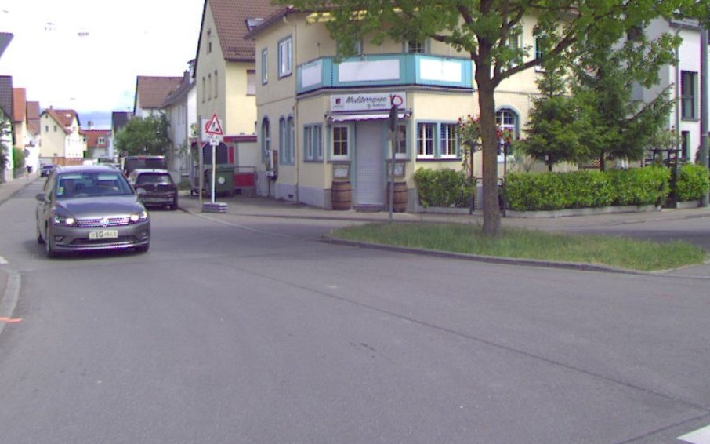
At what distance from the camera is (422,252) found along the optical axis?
13.3 m

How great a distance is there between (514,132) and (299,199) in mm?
8341

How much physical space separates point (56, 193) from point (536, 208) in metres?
16.1

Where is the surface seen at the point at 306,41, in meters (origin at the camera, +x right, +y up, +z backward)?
(-1.84, 6.45, -28.49)

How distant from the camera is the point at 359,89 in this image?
25.7 m

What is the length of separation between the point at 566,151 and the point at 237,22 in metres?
23.0

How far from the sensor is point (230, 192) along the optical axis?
34233mm

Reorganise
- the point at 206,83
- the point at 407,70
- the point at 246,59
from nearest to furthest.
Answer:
the point at 407,70 < the point at 246,59 < the point at 206,83

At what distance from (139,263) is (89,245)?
60.2 inches

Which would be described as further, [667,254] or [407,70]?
[407,70]

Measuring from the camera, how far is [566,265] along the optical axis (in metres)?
11.6

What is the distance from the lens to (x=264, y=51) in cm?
3347

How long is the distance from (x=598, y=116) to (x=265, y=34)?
1427 centimetres

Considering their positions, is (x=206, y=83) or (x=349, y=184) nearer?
(x=349, y=184)

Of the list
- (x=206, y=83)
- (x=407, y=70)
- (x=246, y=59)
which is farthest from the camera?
(x=206, y=83)

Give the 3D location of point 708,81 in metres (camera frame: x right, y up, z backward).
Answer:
(13.95, 5.40, -31.64)

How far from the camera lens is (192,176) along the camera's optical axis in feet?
140

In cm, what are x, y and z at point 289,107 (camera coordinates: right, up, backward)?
(-256, 431, -3001)

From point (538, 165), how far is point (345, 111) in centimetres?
851

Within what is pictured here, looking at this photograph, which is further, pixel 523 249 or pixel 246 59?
pixel 246 59

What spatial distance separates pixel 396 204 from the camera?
25394mm

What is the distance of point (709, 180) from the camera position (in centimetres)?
3908

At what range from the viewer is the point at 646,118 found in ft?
87.7
